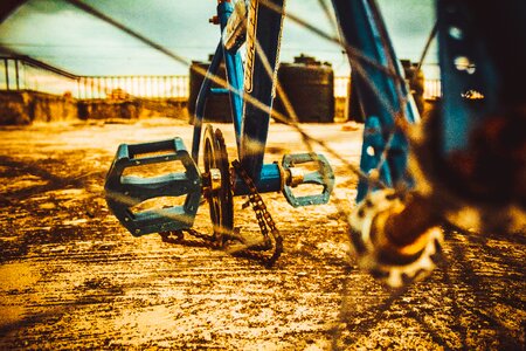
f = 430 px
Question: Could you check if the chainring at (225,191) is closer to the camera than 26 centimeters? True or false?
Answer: False

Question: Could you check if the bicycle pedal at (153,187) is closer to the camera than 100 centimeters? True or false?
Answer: True

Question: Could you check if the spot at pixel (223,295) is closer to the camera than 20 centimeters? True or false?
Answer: False

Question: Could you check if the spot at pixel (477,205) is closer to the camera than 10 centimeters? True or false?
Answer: False

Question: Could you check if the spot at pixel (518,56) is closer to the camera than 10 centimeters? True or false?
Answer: False

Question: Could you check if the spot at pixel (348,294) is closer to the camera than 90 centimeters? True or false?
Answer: True

